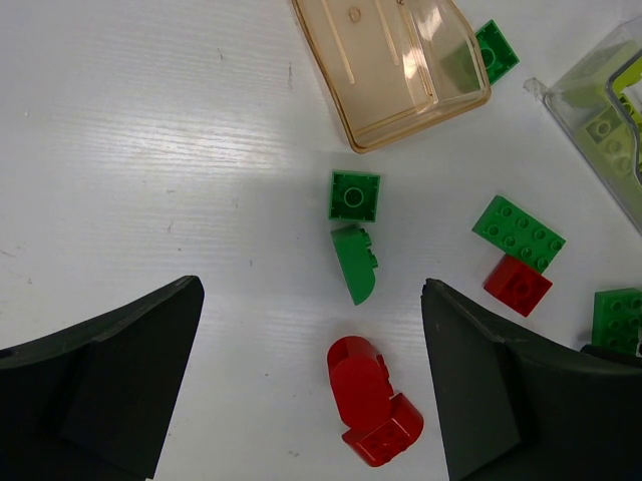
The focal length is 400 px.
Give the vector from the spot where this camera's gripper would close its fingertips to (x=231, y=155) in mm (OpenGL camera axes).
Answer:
(-55, 77, -119)

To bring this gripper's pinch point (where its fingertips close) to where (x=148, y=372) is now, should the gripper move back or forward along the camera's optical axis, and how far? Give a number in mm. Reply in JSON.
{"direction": "back", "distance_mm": 41}

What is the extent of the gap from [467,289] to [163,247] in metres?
0.229

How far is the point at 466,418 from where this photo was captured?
0.316ft

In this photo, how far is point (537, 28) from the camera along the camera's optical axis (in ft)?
0.856

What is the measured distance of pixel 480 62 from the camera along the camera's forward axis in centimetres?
20.5

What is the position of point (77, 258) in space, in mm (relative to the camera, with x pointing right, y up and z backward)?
(-173, -10, -278)

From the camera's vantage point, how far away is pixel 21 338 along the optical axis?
290 mm

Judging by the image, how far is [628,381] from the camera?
4.4cm

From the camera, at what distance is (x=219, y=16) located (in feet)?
0.813

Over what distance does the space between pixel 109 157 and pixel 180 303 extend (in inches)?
7.17

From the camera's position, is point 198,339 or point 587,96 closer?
point 587,96

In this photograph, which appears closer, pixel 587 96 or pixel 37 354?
pixel 37 354

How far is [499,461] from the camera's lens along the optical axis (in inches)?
3.11

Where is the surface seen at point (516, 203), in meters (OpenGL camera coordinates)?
(0.144, 0.030, -0.289)

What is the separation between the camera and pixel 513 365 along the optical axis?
7.2 centimetres

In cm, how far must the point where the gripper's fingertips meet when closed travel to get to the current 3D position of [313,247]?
13.8

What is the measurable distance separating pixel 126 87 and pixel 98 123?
3.1cm

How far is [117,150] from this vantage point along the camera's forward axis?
0.263 metres

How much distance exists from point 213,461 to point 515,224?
305 millimetres

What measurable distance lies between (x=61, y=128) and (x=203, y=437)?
254 mm

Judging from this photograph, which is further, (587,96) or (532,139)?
(532,139)

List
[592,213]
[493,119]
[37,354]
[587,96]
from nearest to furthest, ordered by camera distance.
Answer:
1. [37,354]
2. [587,96]
3. [493,119]
4. [592,213]

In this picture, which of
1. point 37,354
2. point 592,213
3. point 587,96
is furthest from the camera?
point 592,213

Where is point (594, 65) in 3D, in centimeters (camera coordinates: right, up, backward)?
(17.5, 11.5, -25.0)

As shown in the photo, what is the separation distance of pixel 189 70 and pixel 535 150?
0.245 meters

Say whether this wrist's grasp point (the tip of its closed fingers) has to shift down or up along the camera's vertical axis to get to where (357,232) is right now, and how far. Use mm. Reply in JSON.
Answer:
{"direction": "up", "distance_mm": 24}
